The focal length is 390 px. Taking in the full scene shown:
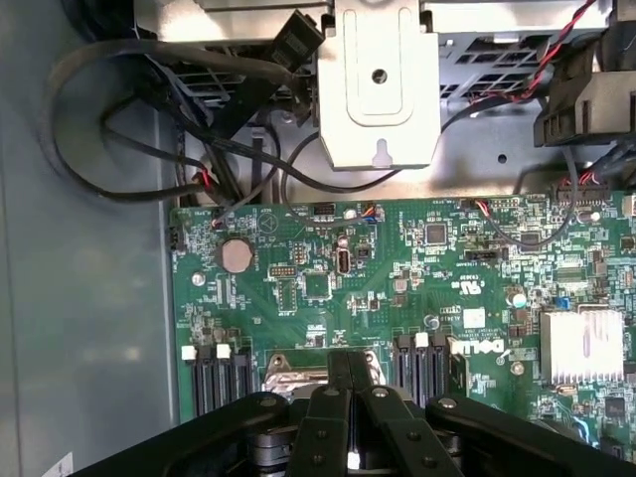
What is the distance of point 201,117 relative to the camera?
0.243 metres

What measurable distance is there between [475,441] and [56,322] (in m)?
0.140

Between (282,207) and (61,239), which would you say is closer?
(61,239)

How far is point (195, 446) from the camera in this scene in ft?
0.266

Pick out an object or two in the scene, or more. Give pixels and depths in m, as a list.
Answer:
- motherboard [328,258]: 0.243 m
- finned heatsink [581,344]: 0.233 m
- round coin battery [236,254]: 0.238 m

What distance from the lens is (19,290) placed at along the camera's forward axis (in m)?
0.121

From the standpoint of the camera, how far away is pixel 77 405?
14.9 cm

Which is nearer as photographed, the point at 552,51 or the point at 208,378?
the point at 552,51

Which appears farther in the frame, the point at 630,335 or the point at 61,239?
the point at 630,335

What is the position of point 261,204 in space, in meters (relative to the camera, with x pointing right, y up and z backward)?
(-0.034, 0.024, -0.242)

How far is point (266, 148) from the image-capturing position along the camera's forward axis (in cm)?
25.6

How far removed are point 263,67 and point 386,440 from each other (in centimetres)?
13.7

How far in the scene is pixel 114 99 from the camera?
0.185 metres

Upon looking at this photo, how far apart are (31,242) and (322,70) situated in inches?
4.80

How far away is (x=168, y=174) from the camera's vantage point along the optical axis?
24.3 cm

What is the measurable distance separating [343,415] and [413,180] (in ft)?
0.621

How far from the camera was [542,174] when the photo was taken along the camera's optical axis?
0.836 ft

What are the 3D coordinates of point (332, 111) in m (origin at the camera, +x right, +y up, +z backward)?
(0.006, 0.053, -0.156)
